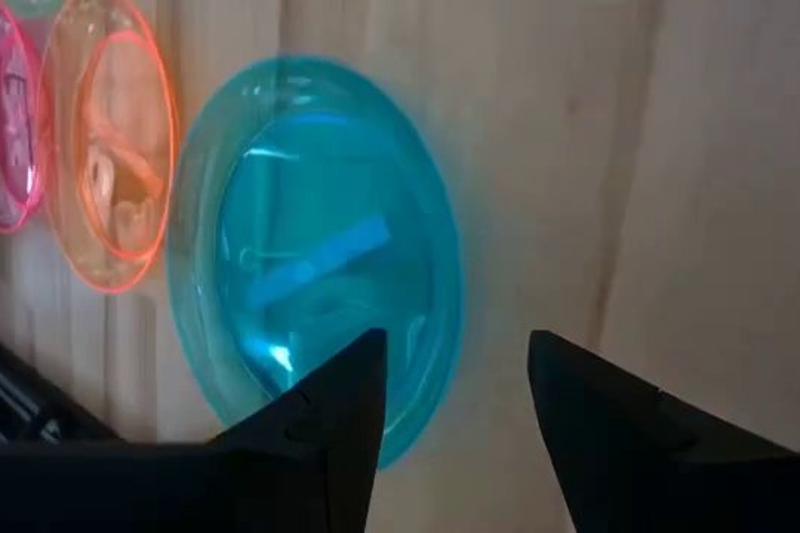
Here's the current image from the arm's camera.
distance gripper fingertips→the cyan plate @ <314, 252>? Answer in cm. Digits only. 10.3
